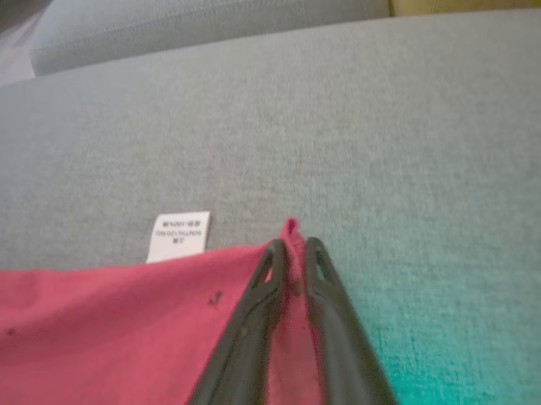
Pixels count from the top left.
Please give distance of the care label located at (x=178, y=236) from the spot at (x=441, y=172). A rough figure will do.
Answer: approx. 121 mm
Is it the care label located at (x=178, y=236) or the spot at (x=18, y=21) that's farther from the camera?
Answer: the spot at (x=18, y=21)
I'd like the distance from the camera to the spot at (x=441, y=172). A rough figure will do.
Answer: approx. 119 mm
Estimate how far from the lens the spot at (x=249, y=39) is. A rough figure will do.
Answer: approx. 233 mm
